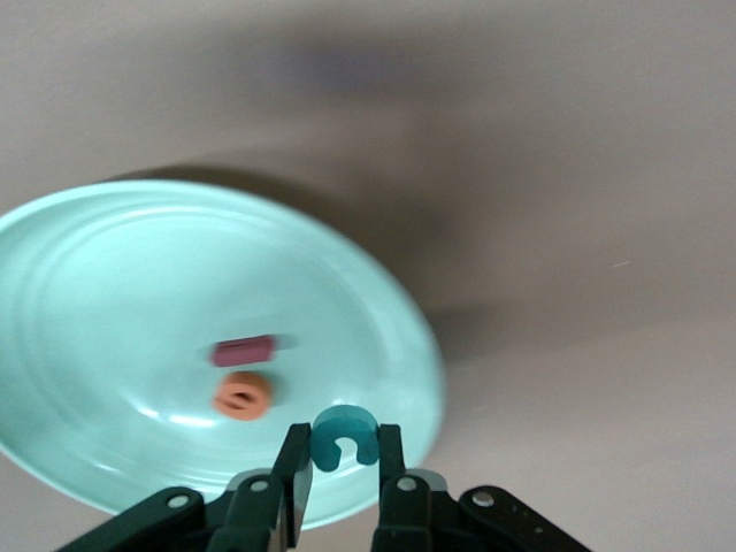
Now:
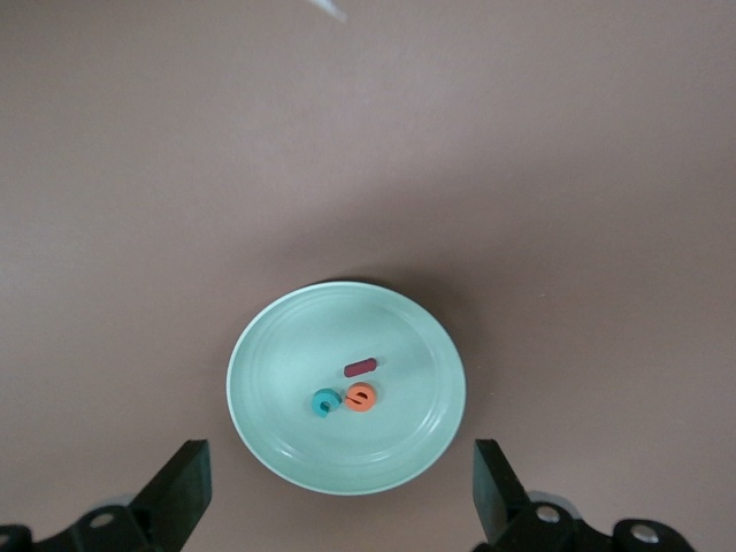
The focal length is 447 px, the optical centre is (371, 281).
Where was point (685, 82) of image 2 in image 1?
out of view
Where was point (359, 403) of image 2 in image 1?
[237, 407]
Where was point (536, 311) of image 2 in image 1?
[599, 290]
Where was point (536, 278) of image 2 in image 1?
[622, 231]
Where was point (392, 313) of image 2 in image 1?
[316, 260]
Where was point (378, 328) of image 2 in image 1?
[285, 284]
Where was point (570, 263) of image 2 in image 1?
[701, 212]
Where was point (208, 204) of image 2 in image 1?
out of view
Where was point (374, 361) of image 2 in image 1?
[272, 342]
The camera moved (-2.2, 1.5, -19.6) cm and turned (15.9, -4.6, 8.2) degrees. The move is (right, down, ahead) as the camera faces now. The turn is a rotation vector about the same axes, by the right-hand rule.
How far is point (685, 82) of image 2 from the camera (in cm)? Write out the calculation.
In image 1: out of view, so can't triangulate
Depth by eye: about 32.4 cm
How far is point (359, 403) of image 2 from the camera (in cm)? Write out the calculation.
In image 1: (237, 407)
Lens distortion: small
With the camera's turn undone = (237, 407) rotated by (-15.9, 4.6, -8.2) degrees = (291, 570)
Shift in y = 570 - 403 = 167 px
Pixels from centre = 570 - 281 = 289 px
Depth = (focal length * move down - pixels from centre * move ahead) / shift = (447 * 1.5 - 289 * (-19.6)) / 167 = (670.5 - (-5664.4)) / 167 = 6334.9 / 167 = 37.9 cm
